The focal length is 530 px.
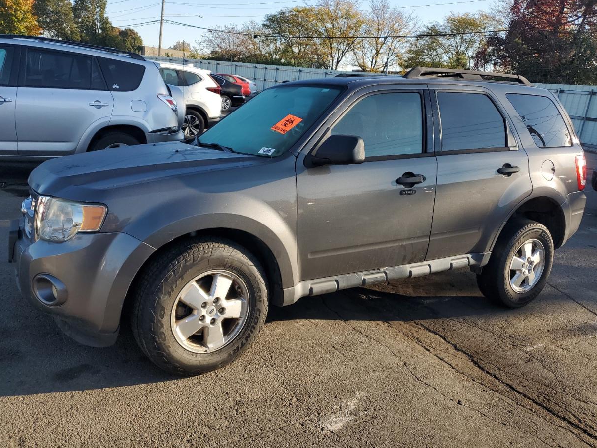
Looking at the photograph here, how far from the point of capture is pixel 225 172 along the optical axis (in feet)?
10.6

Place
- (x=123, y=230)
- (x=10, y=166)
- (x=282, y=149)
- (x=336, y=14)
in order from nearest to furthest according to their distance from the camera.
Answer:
(x=123, y=230), (x=282, y=149), (x=10, y=166), (x=336, y=14)

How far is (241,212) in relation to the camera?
10.3 feet

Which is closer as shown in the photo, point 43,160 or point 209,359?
point 209,359

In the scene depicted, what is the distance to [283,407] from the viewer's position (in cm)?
298

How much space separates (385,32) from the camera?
188 ft

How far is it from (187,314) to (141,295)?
0.32 metres

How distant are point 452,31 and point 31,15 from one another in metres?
48.7

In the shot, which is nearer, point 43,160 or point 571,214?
point 571,214

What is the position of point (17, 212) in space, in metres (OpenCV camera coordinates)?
(-3.27, -0.14, 6.18)

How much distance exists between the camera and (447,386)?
334 centimetres

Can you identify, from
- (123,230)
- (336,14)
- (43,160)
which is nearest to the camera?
(123,230)

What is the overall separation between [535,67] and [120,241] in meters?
33.1

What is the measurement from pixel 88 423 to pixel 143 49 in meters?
67.8

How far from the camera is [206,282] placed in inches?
125

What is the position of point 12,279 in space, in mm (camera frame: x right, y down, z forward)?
(-2303, 448, 4271)

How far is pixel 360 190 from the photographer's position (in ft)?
11.8

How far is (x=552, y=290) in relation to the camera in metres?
5.23

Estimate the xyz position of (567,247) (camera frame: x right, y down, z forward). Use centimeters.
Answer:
(338, 29, 677)

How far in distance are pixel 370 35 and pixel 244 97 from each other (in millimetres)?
41352

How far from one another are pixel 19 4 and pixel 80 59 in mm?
65517

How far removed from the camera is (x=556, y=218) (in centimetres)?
485
